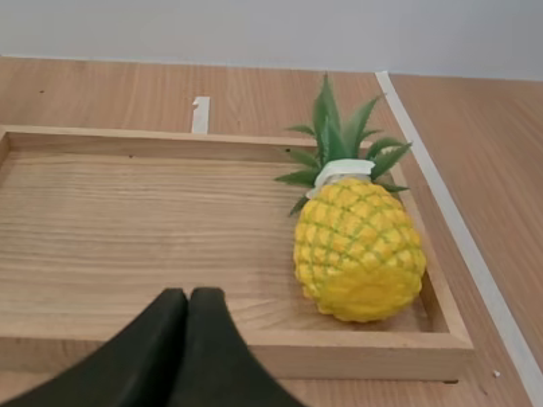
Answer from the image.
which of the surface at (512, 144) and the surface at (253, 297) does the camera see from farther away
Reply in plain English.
It would be the surface at (512, 144).
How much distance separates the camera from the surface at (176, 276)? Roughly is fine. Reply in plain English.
About 27 centimetres from the camera.
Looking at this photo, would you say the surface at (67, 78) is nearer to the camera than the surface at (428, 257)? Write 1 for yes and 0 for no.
0
